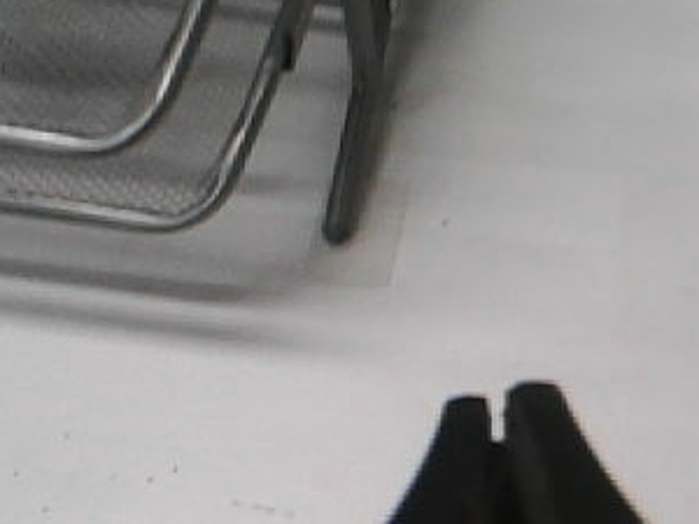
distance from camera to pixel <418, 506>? 91 mm
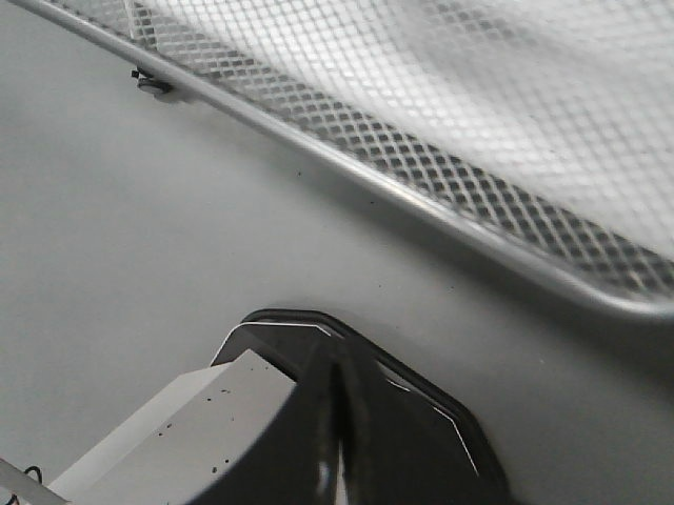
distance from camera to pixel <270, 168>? 1099 mm
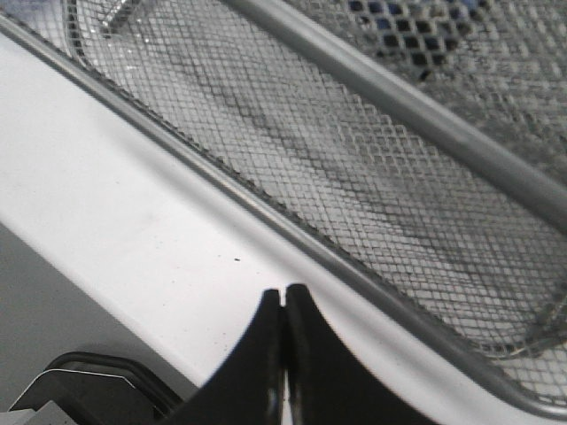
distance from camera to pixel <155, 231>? 239 mm
